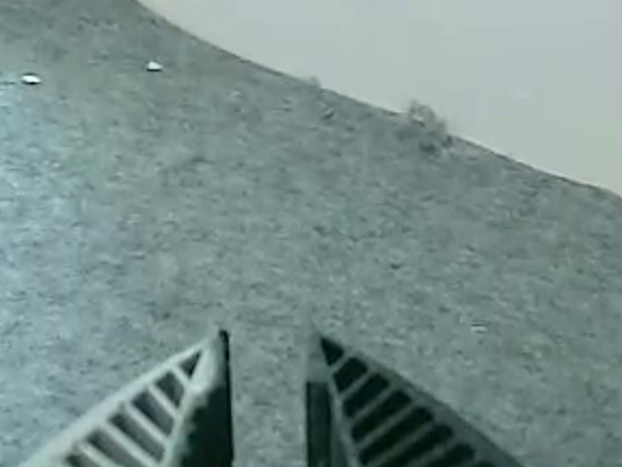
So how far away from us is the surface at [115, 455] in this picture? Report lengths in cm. 10 centimeters
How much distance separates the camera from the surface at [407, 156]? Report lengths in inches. 20 inches
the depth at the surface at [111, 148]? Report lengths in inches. 19 inches
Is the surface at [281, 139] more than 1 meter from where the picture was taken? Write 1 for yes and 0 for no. 0
